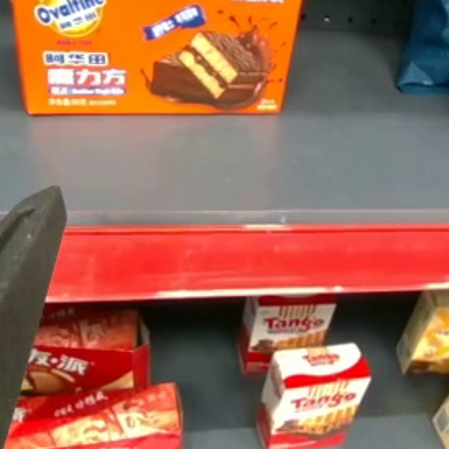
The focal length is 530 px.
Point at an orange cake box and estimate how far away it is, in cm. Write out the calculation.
Position in the image: (157, 23)
Endpoints: (15, 24), (296, 24)
Apparent span = 296 − 15 = 281 px
True span ≈ 17.2 cm
Distance from the camera = focal length × true span / apparent span = 530 × 17.2 / 281 = 32.4 cm
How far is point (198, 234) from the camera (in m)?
0.29
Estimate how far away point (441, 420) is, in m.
0.64
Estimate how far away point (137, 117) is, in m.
0.36
